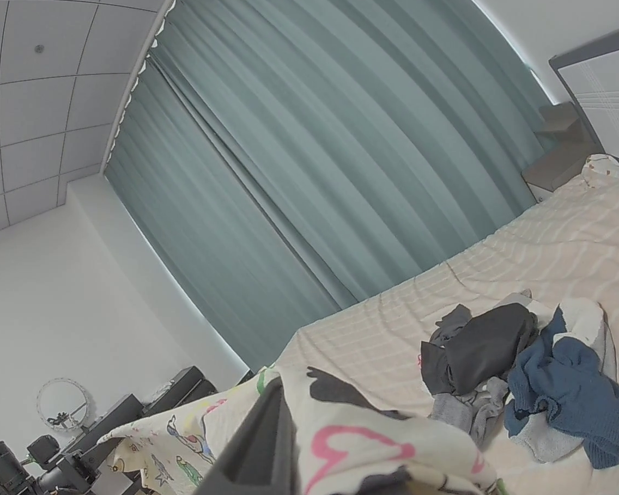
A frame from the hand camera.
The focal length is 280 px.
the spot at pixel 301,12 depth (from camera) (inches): 51
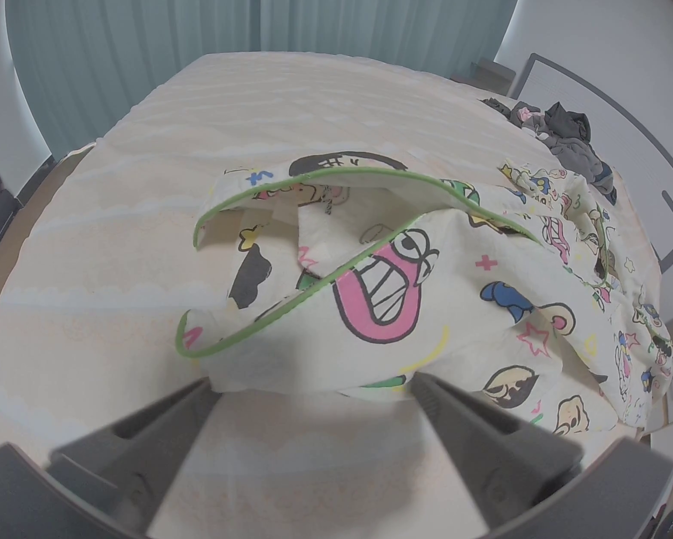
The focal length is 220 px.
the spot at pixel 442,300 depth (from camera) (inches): 3
